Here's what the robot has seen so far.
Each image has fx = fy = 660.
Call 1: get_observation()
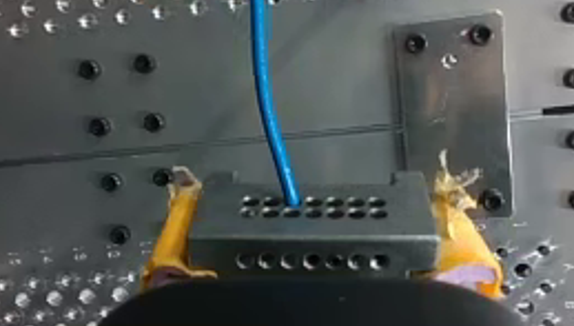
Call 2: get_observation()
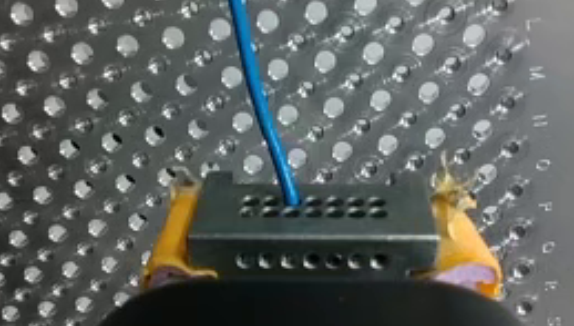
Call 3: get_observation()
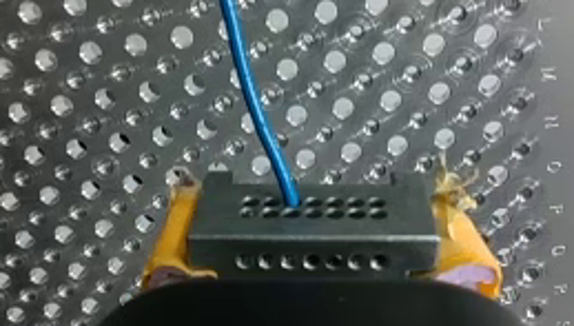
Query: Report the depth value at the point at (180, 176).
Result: roughly 11.8 inches
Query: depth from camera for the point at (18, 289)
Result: roughly 13.1 inches
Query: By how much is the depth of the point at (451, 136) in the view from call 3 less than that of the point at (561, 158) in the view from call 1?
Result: 1.8 inches
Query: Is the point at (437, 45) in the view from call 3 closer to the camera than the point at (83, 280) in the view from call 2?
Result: yes
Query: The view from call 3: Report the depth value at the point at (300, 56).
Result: roughly 10.7 inches
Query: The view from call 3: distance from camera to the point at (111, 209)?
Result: roughly 12.2 inches
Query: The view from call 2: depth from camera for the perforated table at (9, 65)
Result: roughly 11.4 inches
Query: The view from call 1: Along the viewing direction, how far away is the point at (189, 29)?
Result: roughly 13.5 inches
